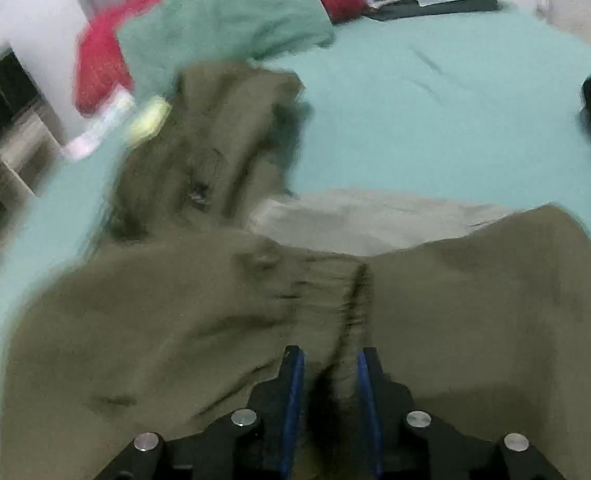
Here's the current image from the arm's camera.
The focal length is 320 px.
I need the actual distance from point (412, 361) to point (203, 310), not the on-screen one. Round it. 10 centimeters
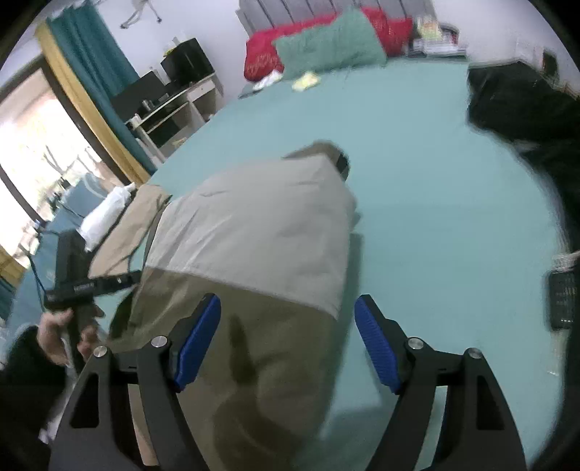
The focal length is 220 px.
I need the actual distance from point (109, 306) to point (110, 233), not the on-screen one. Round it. 22 centimeters
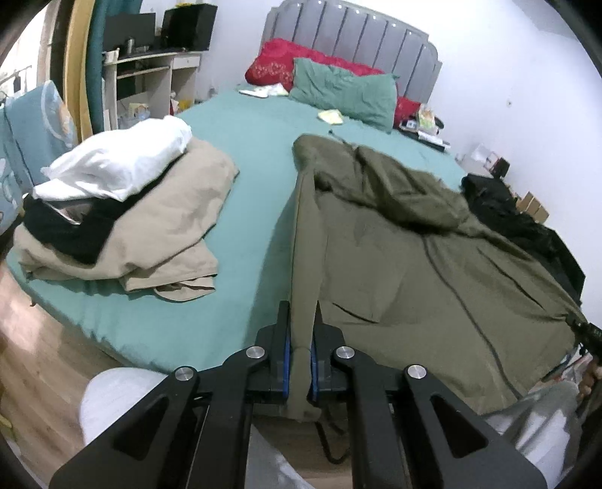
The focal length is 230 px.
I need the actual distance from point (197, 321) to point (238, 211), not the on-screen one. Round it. 20 centimeters
